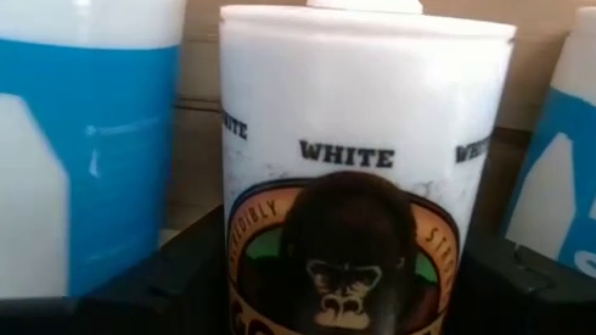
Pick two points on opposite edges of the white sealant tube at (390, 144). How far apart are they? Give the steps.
True span ≈ 4.3 cm
Opposite edges: (223, 144), (488, 144)
Span in the image = 488 − 223 = 265 px
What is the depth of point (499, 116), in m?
0.101
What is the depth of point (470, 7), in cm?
9.1
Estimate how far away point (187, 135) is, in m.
0.107
